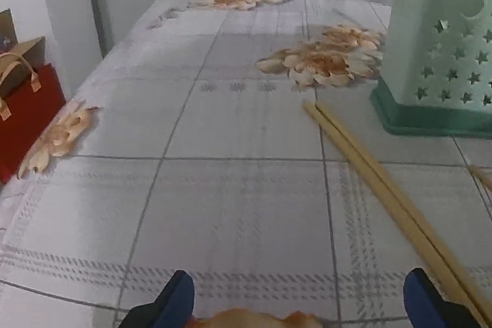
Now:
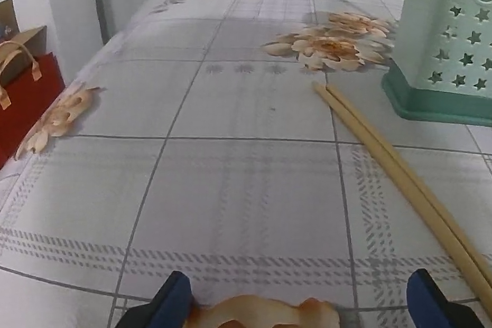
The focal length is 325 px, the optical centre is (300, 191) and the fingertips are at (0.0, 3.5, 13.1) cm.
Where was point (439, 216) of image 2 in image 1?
[422, 231]
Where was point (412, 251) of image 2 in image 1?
[394, 266]
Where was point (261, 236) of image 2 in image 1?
[252, 254]
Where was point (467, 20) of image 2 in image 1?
[452, 36]
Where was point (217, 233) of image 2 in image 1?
[211, 251]
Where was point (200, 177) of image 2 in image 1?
[194, 197]
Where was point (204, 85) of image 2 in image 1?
[198, 105]
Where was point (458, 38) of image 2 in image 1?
[443, 54]
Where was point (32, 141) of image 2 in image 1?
[34, 160]
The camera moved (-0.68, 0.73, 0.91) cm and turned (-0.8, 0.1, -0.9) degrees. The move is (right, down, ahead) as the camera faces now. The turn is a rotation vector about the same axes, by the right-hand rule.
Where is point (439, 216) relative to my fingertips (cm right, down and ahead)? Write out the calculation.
In image 1: (422, 231)
Lens distortion: too large to triangulate
Estimated depth ≈ 15.2 cm
Right of the camera ≈ 7.0 cm
Down from the camera ≈ 1.3 cm
From the fingertips = (right, down, depth) − fingertips = (7.0, 1.3, 15.2) − (0.0, 3.5, 13.1) = (7.0, -2.2, 2.1) cm
Would the fingertips close on that exact spot? no
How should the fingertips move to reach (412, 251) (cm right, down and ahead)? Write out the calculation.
In image 1: (394, 266)
Lens distortion: too large to triangulate
Estimated depth ≈ 14.2 cm
Right of the camera ≈ 5.2 cm
Down from the camera ≈ 2.8 cm
From the fingertips = (right, down, depth) − fingertips = (5.2, 2.8, 14.2) − (0.0, 3.5, 13.1) = (5.2, -0.7, 1.1) cm
Would the fingertips close on that exact spot? no
